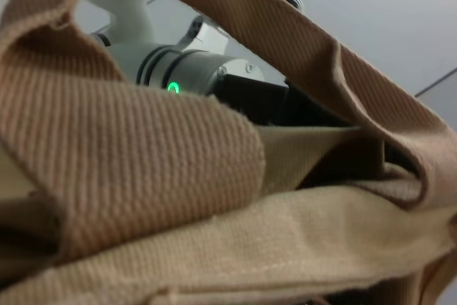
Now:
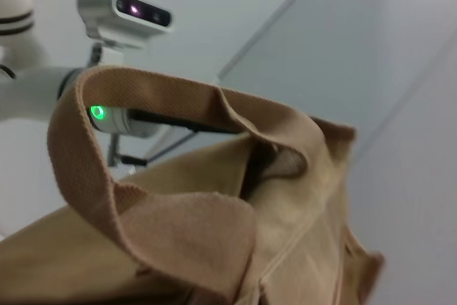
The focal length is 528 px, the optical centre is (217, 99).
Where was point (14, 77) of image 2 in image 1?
[110, 45]
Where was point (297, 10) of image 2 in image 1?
[455, 88]
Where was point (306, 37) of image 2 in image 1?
out of view
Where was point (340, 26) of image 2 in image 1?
out of view
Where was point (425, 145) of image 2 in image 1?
out of view
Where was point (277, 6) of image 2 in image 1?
[432, 78]
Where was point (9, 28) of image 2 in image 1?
out of view
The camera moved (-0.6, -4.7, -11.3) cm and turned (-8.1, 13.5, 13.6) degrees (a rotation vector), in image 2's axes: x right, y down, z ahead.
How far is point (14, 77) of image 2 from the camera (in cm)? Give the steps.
Same point in image 1: (110, 45)
Lens distortion: small
Without the rotation = (110, 45) rotated by (8.1, -13.5, -13.6) degrees = (-53, 6)
Parallax in y = 6 − 77 = -71 px
Pixels from centre = 6 − 99 = -93 px
Depth = (focal length × move down − pixels from centre × move ahead) / parallax = (528 × (-4.7) − (-93) × (-11.3)) / (-71) = (-2481.6 − 1050.9) / (-71) = -3532.5 / (-71) = 49.8 cm
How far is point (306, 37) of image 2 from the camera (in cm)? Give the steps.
Same point in image 1: out of view, so can't triangulate
Depth ≈ 108.6 cm
